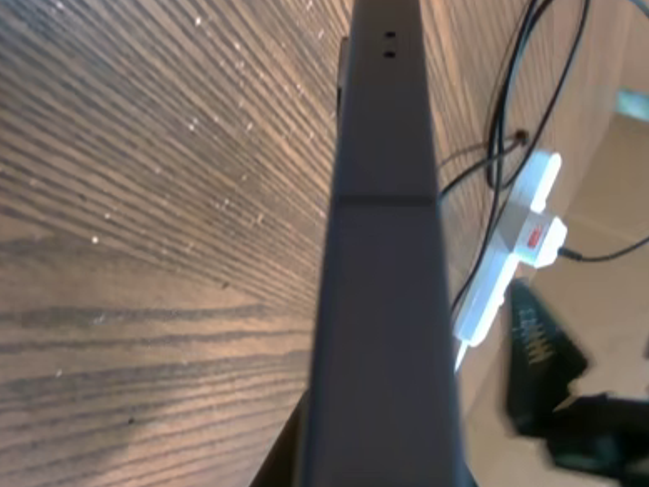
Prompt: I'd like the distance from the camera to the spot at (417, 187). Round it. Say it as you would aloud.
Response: Three inches

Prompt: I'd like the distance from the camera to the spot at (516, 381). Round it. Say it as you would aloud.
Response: Twelve inches

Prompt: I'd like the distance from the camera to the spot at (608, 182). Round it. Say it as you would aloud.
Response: Thirty-seven inches

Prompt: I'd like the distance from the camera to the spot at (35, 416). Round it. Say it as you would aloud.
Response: Six inches

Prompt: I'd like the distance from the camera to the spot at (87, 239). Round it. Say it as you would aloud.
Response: Six inches

